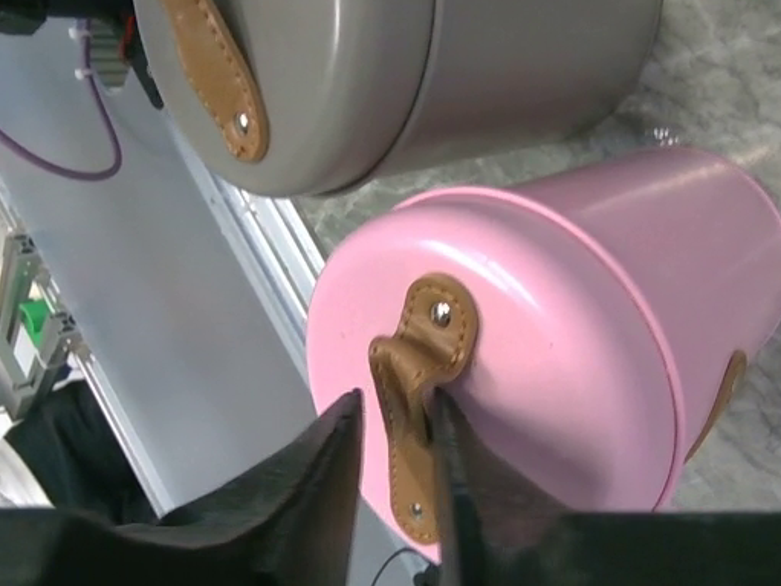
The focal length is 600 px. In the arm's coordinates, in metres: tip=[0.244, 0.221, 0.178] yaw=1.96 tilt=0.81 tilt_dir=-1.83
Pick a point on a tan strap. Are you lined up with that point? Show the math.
Tan strap: pixel (411, 381)
Going straight down, the gripper lands at: (396, 406)
Offset right in the image ≈ 0.010 m
Offset up in the image ≈ 0.013 m
Image right, in the arm's axes = (cos(yaw), sin(yaw)) = (cos(1.96), sin(1.96)) = (-0.379, 0.925)
Image up, in the arm's axes = (-sin(yaw), cos(yaw)) = (-0.925, -0.379)
Move = offset right × image right + offset up × image up = 0.010 × (-0.379, 0.925) + 0.013 × (-0.925, -0.379) = (-0.016, 0.004) m
Target = tip + move = (0.244, 0.221) + (-0.016, 0.004) = (0.228, 0.225) m
Distance to move = √((-0.016)² + 0.004²) = 0.016 m
Lined up (within 0.02 m)? 0.016 < 0.02, so yes
